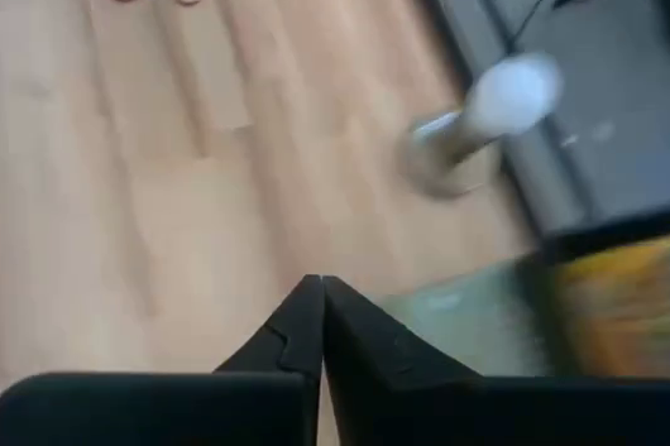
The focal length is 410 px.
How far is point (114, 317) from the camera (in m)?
0.36
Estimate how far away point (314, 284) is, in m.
0.10
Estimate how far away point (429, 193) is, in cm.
44.4
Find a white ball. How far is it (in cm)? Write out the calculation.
Pixel: (515, 92)
Edge pixels: (494, 65), (529, 128)
Size in the image = √((529 − 494)² + (128 − 65)²) = 72 px
Actual size ≈ 6.0 cm
Distance from the camera = focal length × actual size ÷ size in the image = 410 × 6.0 ÷ 72 = 34.2 cm
